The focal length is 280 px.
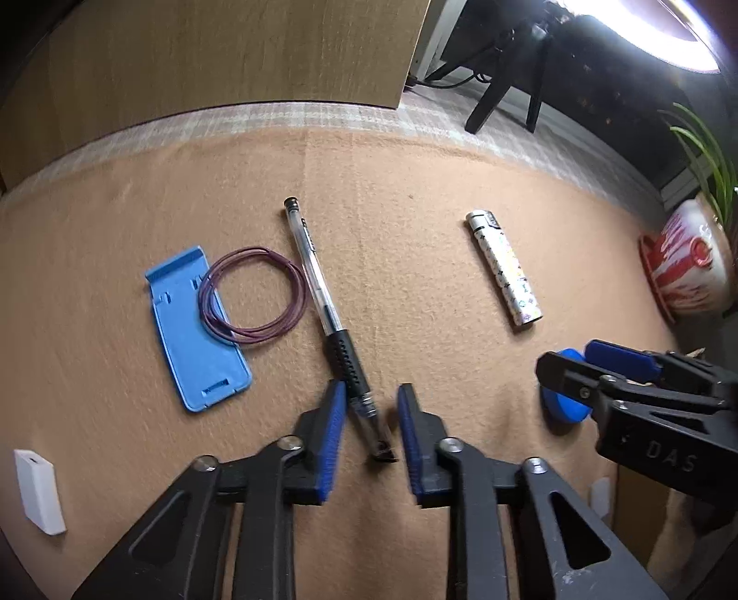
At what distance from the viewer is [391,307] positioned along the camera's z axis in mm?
145

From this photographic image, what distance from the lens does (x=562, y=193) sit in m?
0.234

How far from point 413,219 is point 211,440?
16.5cm

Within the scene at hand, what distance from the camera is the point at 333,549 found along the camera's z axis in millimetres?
99

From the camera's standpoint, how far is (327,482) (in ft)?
0.231

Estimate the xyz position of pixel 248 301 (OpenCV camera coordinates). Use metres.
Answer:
(-0.060, -0.006, 0.130)

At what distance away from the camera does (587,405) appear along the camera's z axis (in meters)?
0.094

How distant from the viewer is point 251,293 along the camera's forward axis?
13.2 centimetres

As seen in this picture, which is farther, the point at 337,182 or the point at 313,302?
the point at 337,182

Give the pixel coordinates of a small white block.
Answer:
(600,496)

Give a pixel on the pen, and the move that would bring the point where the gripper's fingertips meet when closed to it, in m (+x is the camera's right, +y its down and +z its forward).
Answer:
(324,300), offset (-0.022, -0.041, 0.003)

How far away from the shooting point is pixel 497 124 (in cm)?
26.1

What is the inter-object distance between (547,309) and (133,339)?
25.4cm

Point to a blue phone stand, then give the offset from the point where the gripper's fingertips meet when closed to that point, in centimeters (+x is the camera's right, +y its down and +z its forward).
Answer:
(193, 331), offset (-8.3, -2.7, -1.6)

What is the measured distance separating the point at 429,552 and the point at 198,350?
152 millimetres

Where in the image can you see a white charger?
(39, 491)

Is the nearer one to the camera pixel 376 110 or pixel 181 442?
pixel 181 442

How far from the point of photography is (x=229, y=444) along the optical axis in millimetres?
107

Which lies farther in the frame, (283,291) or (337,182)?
(337,182)

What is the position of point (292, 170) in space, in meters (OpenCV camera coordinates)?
(-0.051, -0.094, 0.163)

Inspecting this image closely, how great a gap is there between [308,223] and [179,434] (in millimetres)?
130
